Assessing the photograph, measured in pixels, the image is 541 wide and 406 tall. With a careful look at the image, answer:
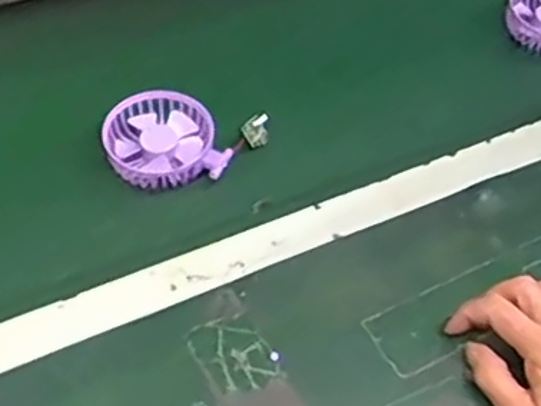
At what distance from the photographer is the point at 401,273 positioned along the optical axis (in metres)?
0.600

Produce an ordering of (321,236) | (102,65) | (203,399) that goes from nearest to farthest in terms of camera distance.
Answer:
(203,399), (321,236), (102,65)

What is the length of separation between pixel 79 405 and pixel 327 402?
0.165 meters

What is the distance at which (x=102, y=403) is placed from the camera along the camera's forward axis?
54.3cm

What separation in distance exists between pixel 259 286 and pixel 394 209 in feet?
0.448

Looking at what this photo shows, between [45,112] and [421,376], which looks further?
[45,112]

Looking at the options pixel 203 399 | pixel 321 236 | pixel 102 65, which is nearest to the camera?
pixel 203 399

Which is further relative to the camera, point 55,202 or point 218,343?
point 55,202

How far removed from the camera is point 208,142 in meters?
0.666

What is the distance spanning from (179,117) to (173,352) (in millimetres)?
222

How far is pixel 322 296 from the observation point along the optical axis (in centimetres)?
58.2

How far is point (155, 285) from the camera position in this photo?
1.941ft

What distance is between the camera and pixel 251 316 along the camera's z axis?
1.867 feet

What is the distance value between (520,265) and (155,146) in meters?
0.308

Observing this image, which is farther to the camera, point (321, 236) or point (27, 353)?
point (321, 236)

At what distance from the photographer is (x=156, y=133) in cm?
67.2

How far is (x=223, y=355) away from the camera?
554 mm

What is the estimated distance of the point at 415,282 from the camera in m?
0.597

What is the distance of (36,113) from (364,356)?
0.473 m

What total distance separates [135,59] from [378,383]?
0.440 meters

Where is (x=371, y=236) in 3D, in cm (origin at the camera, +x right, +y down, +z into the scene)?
(7.9, 2.6, 62.1)

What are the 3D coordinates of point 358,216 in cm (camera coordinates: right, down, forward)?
(7.1, 1.1, 63.8)

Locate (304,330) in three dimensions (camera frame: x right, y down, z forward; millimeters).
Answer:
(24, 90, 566)
